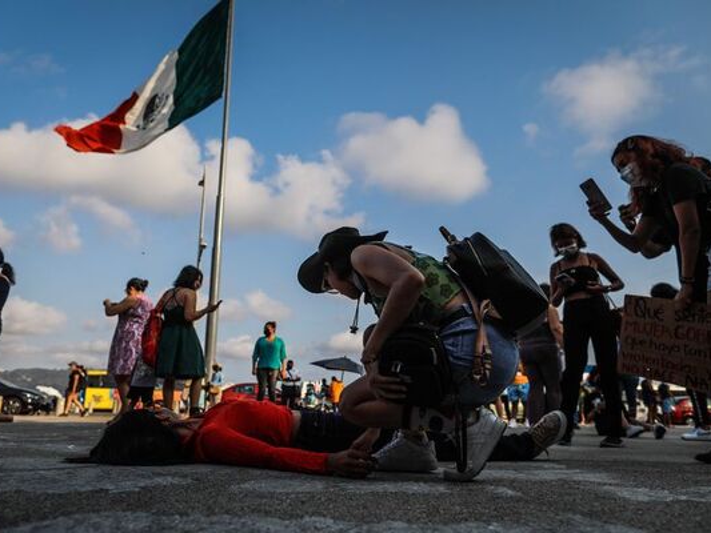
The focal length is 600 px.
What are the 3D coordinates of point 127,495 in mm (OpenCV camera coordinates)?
(-691, 693, 1792)

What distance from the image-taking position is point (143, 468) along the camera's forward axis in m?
2.58

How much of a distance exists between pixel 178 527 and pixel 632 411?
9561 mm

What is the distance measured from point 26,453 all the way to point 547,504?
3.08 meters

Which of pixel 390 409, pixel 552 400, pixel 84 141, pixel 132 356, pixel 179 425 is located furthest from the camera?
pixel 84 141

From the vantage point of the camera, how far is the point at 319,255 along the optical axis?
8.73 ft

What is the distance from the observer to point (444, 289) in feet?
8.25

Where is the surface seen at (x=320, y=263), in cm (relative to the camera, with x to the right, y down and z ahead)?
(-15, -1, 265)

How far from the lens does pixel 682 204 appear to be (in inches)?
124

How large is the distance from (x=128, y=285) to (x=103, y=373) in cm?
2564

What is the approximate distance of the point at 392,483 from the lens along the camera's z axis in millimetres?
2319

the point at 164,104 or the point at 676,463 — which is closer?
the point at 676,463

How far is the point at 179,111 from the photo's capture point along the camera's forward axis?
1284 cm

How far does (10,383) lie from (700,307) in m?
23.2

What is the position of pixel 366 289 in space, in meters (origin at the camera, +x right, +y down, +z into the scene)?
(0.04, 0.10, 2.56)

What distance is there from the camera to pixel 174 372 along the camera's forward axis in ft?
20.1

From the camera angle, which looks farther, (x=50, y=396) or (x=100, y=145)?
(x=50, y=396)

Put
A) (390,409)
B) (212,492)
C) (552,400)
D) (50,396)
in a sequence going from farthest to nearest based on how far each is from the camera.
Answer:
(50,396) → (552,400) → (390,409) → (212,492)

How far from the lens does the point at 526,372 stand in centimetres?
555

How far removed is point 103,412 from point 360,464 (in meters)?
29.4

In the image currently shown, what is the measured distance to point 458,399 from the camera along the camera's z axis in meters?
2.41

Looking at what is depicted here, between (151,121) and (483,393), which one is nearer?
(483,393)

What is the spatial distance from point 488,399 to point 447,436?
3.28 ft
